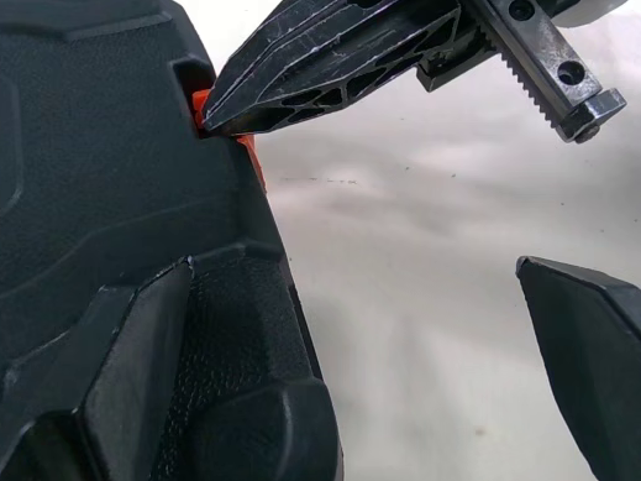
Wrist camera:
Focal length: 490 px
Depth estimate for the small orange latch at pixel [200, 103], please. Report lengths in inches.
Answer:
around 5.3 inches
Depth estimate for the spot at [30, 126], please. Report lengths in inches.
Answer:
around 4.8 inches
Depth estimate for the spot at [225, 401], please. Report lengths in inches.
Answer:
around 3.5 inches
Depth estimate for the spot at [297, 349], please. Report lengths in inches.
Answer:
around 3.8 inches
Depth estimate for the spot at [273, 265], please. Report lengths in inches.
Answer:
around 4.2 inches
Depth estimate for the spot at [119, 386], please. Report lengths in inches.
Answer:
around 2.6 inches
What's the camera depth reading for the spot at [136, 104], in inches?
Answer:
around 5.1 inches
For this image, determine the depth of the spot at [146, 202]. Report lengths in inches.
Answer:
around 4.4 inches
